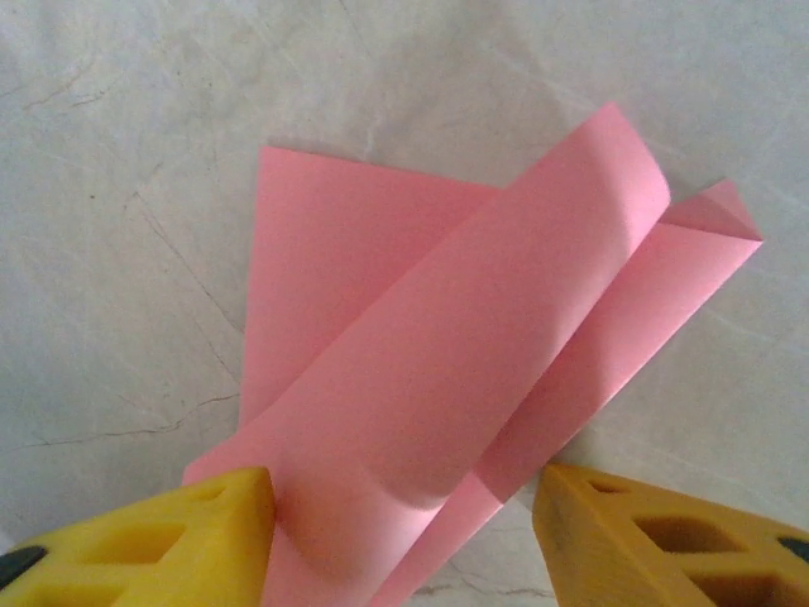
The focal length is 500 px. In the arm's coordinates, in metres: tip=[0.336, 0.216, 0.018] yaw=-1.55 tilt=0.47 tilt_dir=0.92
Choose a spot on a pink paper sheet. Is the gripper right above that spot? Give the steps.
Pink paper sheet: at (377, 426)
Where the gripper would land: (406, 492)
Error right in the picture: about -0.002 m
Error up in the picture: about 0.017 m
Picture right, in the arm's axes = (cos(yaw), sin(yaw)) = (cos(-1.55), sin(-1.55)) = (0.021, -1.000)
Picture up, in the arm's axes = (-sin(yaw), cos(yaw)) = (1.000, 0.021)
Move = error right * picture right + error up * picture up = -0.002 * (0.021, -1.000) + 0.017 * (1.000, 0.021) = (0.017, 0.002) m
Goal = tip + move = (0.336, 0.216) + (0.017, 0.002) = (0.353, 0.218) m
Length of the move = sqrt(0.017^2 + 0.002^2) = 0.017 m
Lined up (within 0.02 m)? 0.017 < 0.02, so yes
